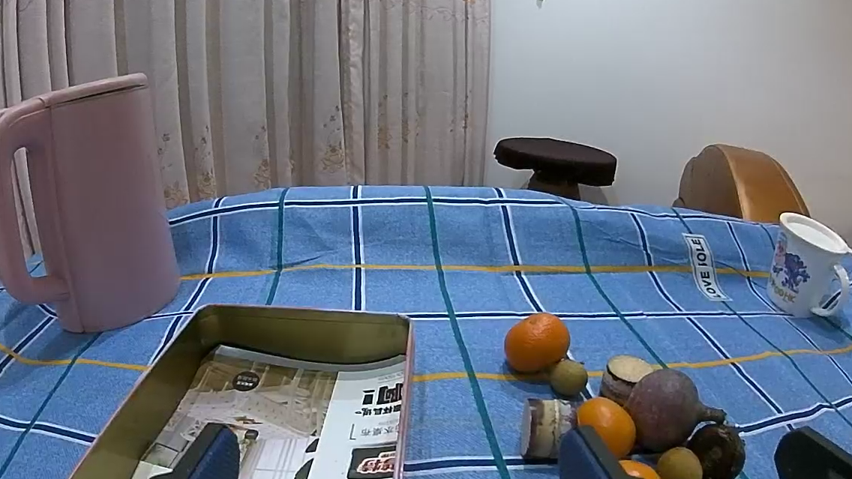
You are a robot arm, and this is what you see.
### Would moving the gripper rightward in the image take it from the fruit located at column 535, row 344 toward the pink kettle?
No.

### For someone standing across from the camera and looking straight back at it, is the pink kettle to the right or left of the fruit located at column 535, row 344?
Right.

